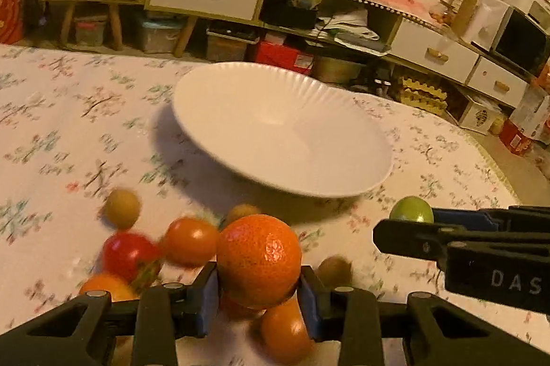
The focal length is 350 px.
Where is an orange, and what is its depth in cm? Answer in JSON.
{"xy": [259, 252], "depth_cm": 13.5}
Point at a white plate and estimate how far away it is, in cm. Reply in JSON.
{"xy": [293, 133], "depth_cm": 36.1}
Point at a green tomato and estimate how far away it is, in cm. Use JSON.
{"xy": [411, 207], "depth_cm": 18.6}
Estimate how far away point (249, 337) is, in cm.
19.9
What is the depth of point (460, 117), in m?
1.499
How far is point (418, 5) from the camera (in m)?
1.183
